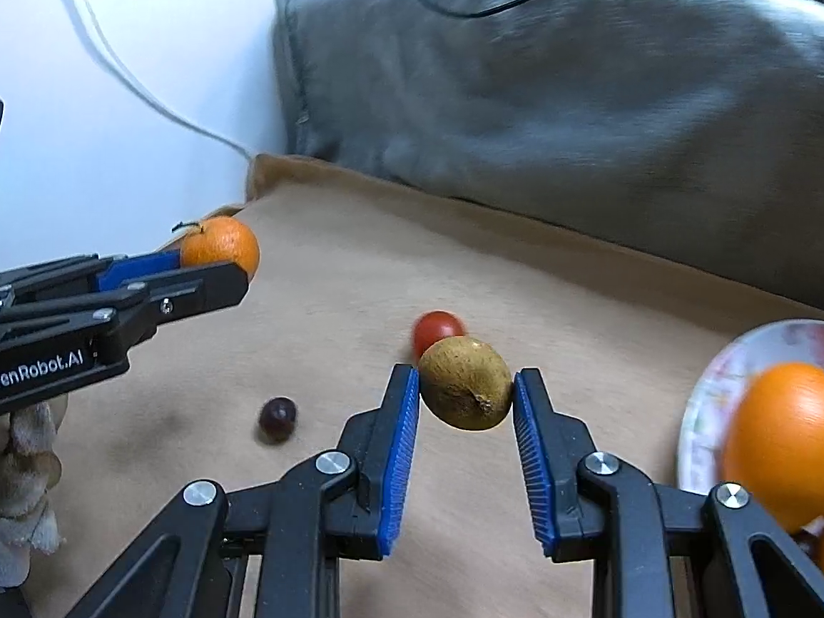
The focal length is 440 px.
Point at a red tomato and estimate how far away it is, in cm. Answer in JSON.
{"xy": [435, 325], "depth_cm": 23.6}
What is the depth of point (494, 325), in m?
0.262
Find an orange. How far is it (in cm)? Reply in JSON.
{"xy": [792, 434], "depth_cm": 12.3}
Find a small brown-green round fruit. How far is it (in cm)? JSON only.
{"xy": [466, 383], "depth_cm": 11.7}
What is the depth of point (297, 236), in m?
0.360
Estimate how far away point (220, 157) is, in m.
0.383
